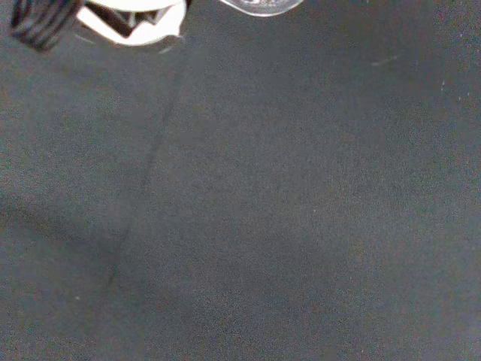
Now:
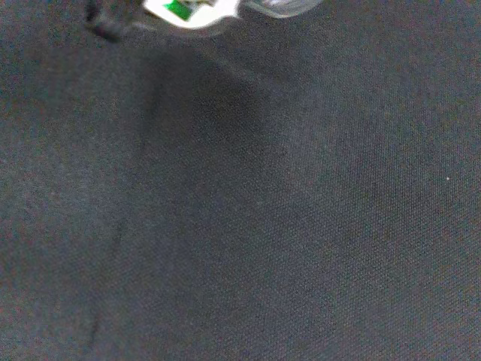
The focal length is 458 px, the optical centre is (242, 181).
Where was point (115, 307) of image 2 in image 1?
[123, 264]
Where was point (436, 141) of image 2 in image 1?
[314, 185]
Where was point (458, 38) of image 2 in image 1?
[337, 122]
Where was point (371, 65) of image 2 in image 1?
[281, 135]
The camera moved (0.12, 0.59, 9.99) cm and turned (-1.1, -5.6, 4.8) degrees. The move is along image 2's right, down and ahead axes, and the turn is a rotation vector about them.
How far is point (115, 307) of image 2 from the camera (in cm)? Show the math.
In image 1: (123, 264)
Lens distortion: small
Without the rotation = (123, 264) rotated by (1.1, 5.6, -4.8) degrees = (177, 261)
Shift in x = 177 - 115 = 62 px
Pixels from centre = 177 - 242 = -65 px
Depth = (focal length * move right - pixels from centre * move ahead) / shift = (458 * 0.12 - (-65) * 9.99) / 62 = (54.96 - (-649.35)) / 62 = 704.31 / 62 = 11.4 cm
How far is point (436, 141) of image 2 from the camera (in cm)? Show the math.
In image 1: (314, 185)
Lens distortion: small
Without the rotation = (314, 185) rotated by (1.1, 5.6, -4.8) degrees = (360, 168)
Shift in x = 360 - 436 = -76 px
Pixels from centre = 360 - 242 = 118 px
Depth = (focal length * move right - pixels from centre * move ahead) / shift = (458 * 0.12 - 118 * 9.99) / (-76) = (54.96 - 1178.82) / (-76) = -1123.86 / (-76) = 14.8 cm
